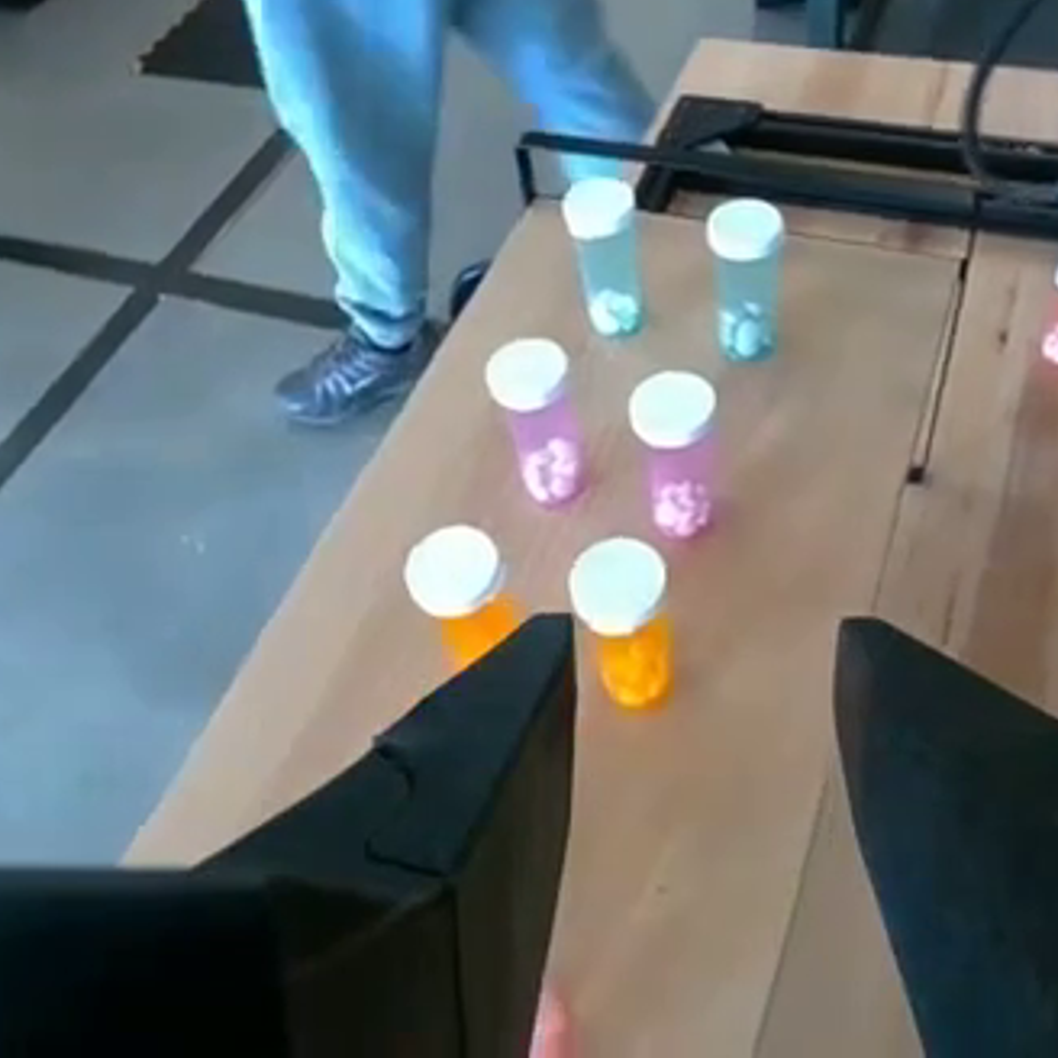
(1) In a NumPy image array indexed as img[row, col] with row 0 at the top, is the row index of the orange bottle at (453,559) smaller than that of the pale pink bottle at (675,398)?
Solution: No
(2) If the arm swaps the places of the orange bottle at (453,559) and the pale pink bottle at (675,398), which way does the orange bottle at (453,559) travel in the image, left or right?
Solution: Right
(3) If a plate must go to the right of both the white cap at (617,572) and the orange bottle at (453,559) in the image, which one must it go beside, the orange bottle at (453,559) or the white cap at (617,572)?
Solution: The white cap
